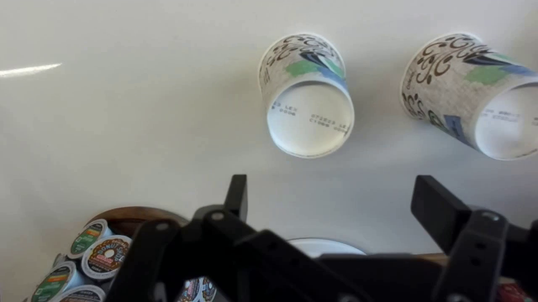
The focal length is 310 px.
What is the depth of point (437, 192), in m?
0.136
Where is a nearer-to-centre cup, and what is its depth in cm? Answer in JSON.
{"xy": [309, 120], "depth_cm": 21.1}
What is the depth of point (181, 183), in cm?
37.4
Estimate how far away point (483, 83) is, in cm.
21.4
